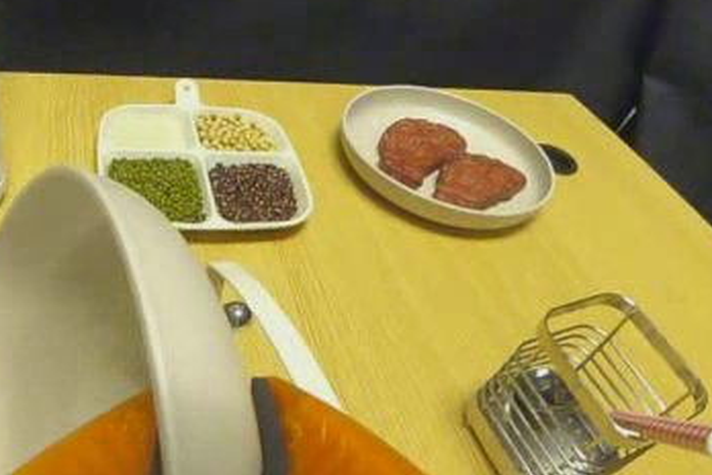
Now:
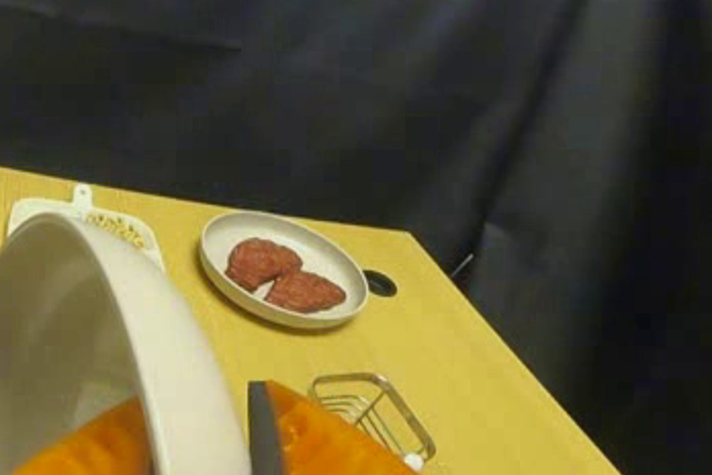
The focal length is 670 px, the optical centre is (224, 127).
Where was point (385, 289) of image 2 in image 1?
[566, 167]
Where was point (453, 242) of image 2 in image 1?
[611, 100]
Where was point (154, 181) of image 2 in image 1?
[269, 65]
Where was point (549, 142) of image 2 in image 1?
out of view
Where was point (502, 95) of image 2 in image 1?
out of view
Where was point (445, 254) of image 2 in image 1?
[610, 116]
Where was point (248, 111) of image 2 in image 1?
out of view
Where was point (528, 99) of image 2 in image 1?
out of view
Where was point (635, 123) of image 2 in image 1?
out of view
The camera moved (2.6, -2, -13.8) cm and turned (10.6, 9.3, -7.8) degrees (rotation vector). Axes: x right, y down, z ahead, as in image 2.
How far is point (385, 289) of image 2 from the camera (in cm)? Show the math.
In image 1: (566, 167)
Lens distortion: too large to triangulate
Depth by eye: about 73.6 cm
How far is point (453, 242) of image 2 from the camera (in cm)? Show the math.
In image 1: (611, 100)
Lens distortion: too large to triangulate
Depth by eye: about 119.2 cm
